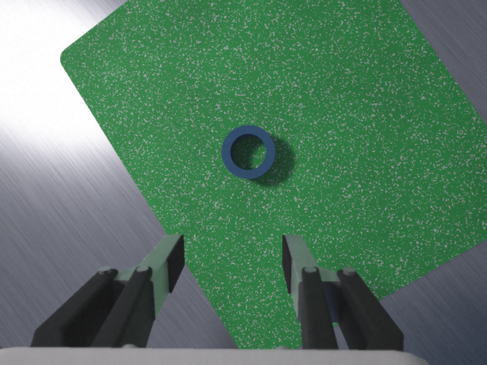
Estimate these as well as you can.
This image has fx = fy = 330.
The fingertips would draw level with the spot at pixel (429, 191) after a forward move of 11.7 centimeters.
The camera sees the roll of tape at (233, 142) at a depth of 29.1 centimeters.
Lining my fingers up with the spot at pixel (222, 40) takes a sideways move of 1.8 centimeters to the left.
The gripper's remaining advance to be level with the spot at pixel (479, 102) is 12.8 centimeters.
